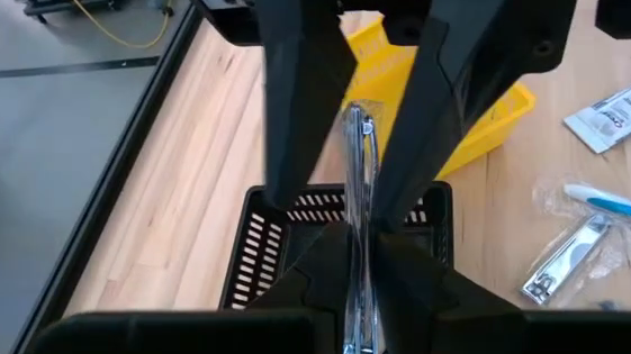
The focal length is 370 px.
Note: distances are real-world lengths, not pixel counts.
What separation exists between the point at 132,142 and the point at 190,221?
146 millimetres

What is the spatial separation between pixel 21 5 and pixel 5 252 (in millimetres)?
2305

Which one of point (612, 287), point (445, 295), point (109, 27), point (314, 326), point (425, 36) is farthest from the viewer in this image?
point (109, 27)

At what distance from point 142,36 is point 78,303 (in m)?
2.15

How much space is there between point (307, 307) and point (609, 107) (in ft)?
1.02

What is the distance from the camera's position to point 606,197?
0.766 feet

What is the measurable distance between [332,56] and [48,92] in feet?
8.80

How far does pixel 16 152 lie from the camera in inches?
80.59

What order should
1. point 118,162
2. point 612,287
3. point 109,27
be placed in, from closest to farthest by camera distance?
point 612,287 → point 118,162 → point 109,27

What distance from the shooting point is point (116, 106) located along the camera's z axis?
191.0 centimetres

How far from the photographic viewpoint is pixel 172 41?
0.49 m

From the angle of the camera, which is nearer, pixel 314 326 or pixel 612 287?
pixel 314 326

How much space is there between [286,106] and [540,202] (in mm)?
235

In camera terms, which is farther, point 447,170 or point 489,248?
point 447,170

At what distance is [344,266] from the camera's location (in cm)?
7.7

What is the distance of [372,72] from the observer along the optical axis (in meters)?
0.34

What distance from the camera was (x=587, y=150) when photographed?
260 mm

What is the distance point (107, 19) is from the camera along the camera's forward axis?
7.831ft

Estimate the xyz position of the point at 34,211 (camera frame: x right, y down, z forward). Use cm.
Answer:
(-133.9, 16.6, 176.0)

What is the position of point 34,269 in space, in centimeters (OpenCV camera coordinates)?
(-120.7, 39.6, 158.4)

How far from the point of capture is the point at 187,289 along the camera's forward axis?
1.077 ft

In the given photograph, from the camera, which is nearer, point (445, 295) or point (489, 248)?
point (445, 295)

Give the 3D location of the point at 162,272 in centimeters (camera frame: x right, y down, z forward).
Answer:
(-14.4, 9.0, 34.6)
